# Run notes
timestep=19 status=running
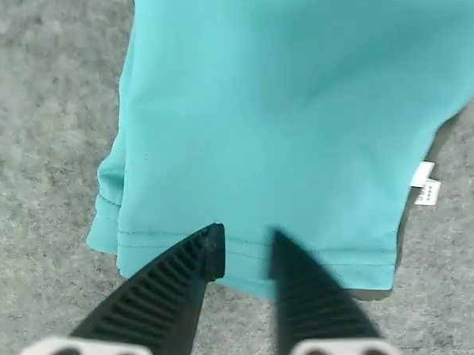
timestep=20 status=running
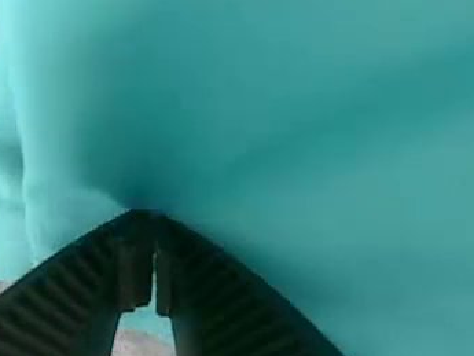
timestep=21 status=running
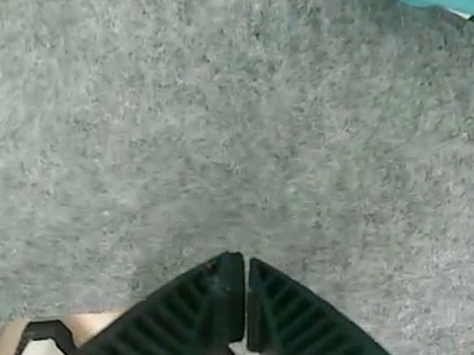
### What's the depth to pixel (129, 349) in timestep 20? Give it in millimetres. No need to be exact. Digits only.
187

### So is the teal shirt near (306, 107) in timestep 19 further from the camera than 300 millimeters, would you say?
no

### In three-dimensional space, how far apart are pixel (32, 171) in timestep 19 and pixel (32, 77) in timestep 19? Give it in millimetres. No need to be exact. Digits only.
51

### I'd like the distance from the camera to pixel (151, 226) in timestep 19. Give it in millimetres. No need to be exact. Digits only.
183

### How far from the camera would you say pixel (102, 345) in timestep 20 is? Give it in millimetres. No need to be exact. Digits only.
107

